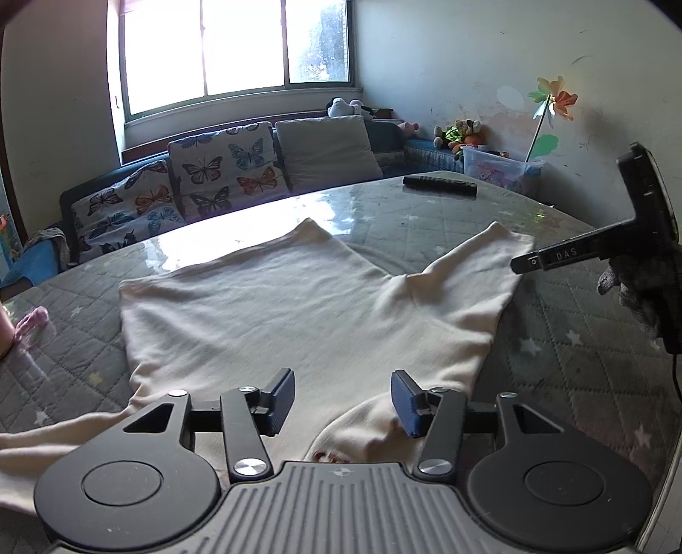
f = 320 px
Euclidean the cream shirt at (277, 311)–the quilted table at (576, 341)	29.8 cm
Euclidean the spot at (252, 80)–the spot at (224, 70)	26.4 cm
Euclidean the spot at (439, 168)–the spot at (583, 147)	95.9 cm
Euclidean the spot at (295, 303)–the spot at (203, 295)	11.1 cm
depth of the quilted table at (576, 341)	24.8 cm
